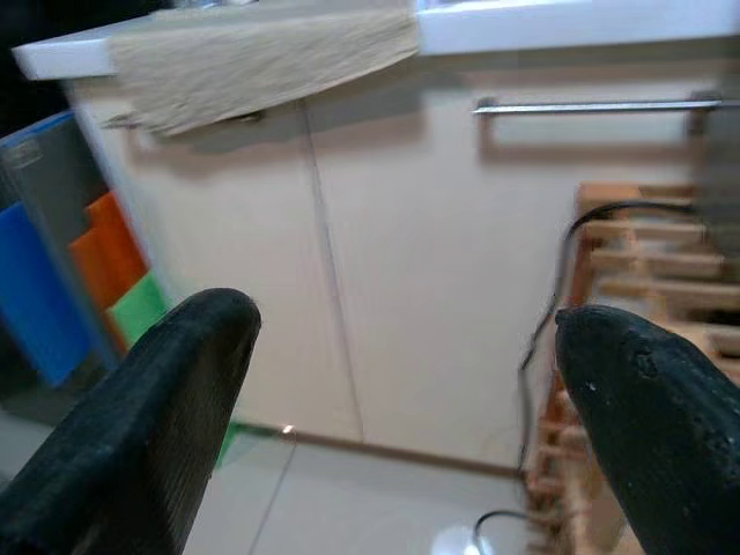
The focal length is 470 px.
Q: Would you say the surface at 673,101 is behind the surface at 303,517, depth-wise, from the camera's view?
a. Yes
b. No
A: b
Q: What is the depth value of the surface at 628,192?
a. 24.0cm
b. 44.7cm
c. 83.1cm
A: b
Q: Estimate the distance between the camera and the surface at 34,153.
a. 54.9cm
b. 134.5cm
c. 35.1cm
d. 86.0cm
A: a
Q: Say whether the surface at 287,106 sits closer to the lens than the surface at 205,322 does.
a. Yes
b. No
A: b
Q: what is distance of the surface at 169,372 to the camera
a. 6.6cm
b. 9.8cm
c. 3.0cm
d. 4.5cm
A: a
